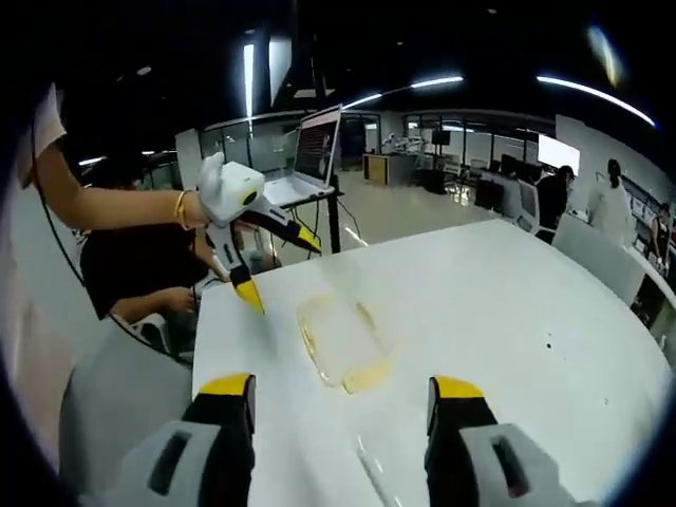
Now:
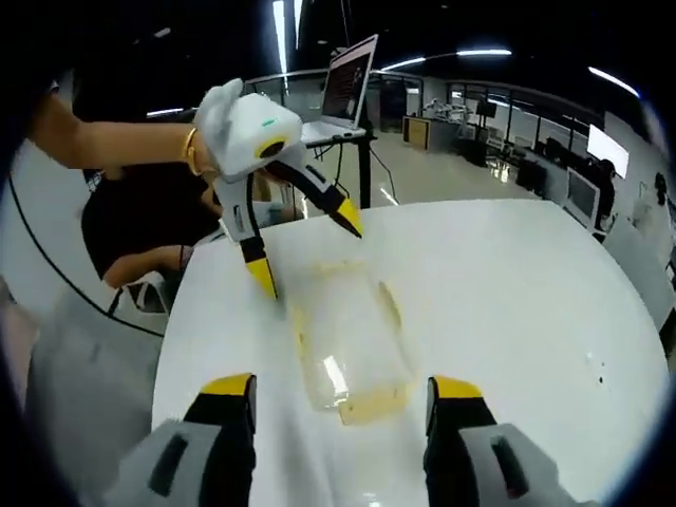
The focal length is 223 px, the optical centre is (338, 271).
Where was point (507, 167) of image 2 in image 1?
[466, 190]
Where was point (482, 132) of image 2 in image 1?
[438, 160]
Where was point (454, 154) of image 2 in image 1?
[414, 186]
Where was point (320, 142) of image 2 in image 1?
[300, 201]
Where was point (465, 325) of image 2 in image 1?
[421, 326]
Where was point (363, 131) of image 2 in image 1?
[333, 189]
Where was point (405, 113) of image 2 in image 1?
[364, 150]
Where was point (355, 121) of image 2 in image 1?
[326, 181]
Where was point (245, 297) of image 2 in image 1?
[259, 326]
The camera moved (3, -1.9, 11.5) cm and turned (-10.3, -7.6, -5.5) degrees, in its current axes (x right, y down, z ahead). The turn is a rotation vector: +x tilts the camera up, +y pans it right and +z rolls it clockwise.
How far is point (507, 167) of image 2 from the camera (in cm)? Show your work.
Match in image 1: (466, 190)
Lens distortion: too large to triangulate
Depth: about 300.2 cm
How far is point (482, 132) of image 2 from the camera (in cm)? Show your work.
Match in image 1: (438, 160)
Lens distortion: too large to triangulate
Depth: about 317.0 cm
